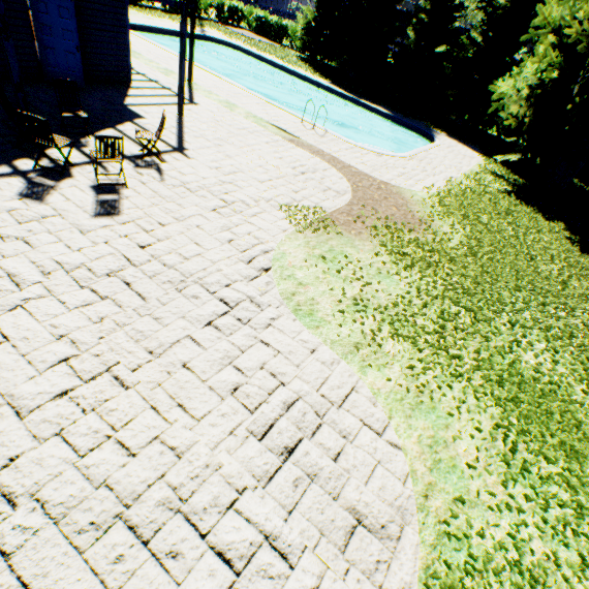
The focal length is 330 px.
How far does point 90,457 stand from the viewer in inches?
134

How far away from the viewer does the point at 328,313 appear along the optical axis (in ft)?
20.3

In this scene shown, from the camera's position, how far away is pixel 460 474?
4.48 meters

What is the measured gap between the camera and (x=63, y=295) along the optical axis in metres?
4.83

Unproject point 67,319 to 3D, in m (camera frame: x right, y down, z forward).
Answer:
(-3.18, 0.36, 4.55)

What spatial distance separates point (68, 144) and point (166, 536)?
773 centimetres

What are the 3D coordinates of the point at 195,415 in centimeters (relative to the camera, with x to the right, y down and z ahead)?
(-123, 152, 405)

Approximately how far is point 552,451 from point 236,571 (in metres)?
5.07

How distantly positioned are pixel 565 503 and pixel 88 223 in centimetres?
886

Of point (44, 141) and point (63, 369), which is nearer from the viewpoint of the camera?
point (63, 369)

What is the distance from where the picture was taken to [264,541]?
329 cm

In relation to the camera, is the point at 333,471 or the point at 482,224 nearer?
the point at 333,471

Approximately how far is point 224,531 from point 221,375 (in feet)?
6.08

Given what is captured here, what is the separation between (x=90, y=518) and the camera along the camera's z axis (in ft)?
9.96

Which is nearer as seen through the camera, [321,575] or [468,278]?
[321,575]

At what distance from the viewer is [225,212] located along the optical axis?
7819mm

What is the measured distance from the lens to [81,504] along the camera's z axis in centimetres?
309

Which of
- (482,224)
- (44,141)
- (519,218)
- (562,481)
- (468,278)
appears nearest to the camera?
(562,481)

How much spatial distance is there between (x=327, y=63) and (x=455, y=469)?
3899 centimetres

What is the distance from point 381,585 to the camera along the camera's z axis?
3297 mm

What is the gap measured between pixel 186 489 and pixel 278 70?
29504 millimetres

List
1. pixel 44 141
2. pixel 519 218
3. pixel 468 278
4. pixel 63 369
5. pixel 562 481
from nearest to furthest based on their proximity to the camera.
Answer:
pixel 63 369 → pixel 562 481 → pixel 44 141 → pixel 468 278 → pixel 519 218

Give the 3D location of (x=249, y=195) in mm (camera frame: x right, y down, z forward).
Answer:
(-1191, -2580, 8751)
